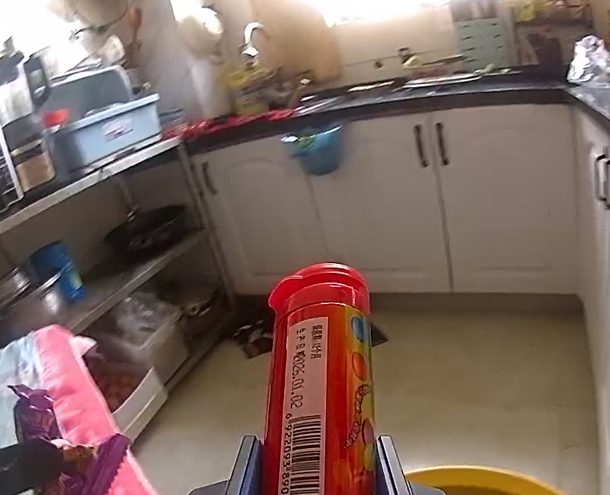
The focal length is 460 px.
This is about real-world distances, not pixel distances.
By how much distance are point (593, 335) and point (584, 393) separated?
158 mm

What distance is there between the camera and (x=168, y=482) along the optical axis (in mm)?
1056

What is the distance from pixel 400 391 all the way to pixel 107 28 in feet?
5.895

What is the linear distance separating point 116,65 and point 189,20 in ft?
1.279

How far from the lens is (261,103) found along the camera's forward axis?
1879 mm

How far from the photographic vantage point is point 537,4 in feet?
4.330

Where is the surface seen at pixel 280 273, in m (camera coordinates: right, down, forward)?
(-0.089, 0.096, 1.682)

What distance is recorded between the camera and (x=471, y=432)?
0.994 meters

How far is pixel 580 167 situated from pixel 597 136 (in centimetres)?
29.2

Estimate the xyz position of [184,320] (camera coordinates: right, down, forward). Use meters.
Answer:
(-0.403, 0.234, 1.482)

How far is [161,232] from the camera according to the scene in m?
1.512

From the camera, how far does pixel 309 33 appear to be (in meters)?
1.760

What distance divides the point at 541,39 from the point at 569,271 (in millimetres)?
839

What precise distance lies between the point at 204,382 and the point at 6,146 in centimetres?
98.2

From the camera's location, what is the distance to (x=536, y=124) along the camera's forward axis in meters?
1.105

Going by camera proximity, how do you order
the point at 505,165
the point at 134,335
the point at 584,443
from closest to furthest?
the point at 584,443
the point at 505,165
the point at 134,335

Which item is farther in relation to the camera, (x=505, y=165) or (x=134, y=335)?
(x=134, y=335)

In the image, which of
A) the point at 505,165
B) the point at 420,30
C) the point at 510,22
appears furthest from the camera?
the point at 420,30

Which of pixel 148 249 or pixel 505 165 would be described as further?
pixel 148 249

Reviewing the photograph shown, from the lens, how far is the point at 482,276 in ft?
4.482

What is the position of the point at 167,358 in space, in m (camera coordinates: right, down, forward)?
(-0.442, 0.344, 1.385)

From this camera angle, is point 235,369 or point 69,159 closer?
point 69,159

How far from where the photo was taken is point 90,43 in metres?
1.622
